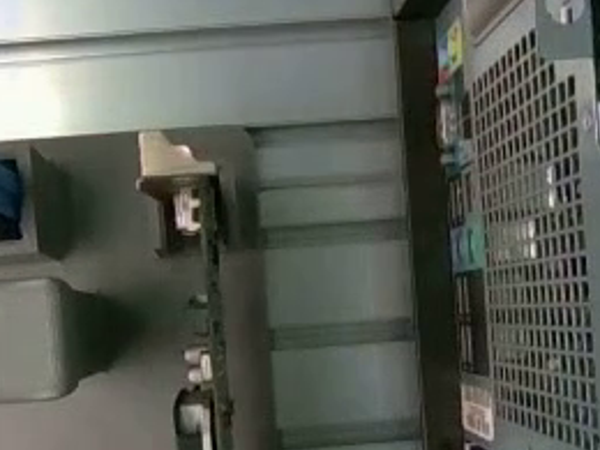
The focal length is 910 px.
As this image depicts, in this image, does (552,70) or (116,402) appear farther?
(116,402)

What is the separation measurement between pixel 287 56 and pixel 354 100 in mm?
31

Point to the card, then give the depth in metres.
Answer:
(199, 437), 0.270 metres

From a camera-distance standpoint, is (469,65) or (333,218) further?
(333,218)

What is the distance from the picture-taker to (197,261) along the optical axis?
350 millimetres

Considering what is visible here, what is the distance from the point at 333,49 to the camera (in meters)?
0.366

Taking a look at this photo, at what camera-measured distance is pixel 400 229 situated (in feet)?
1.187

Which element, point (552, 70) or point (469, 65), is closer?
point (552, 70)

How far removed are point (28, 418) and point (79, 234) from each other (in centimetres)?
7.4

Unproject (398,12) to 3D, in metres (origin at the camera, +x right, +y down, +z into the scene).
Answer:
(0.036, -0.077, 0.348)

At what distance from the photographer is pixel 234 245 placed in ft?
1.149

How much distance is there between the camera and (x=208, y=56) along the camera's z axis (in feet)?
1.191

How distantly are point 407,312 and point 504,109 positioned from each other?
10.6cm

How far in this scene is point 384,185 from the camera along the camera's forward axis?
36.3 cm

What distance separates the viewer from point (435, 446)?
0.341 meters

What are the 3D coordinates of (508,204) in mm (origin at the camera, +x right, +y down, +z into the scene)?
(63, -6, 282)

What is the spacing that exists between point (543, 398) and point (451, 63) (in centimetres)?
13.1

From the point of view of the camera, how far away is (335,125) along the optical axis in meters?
0.364
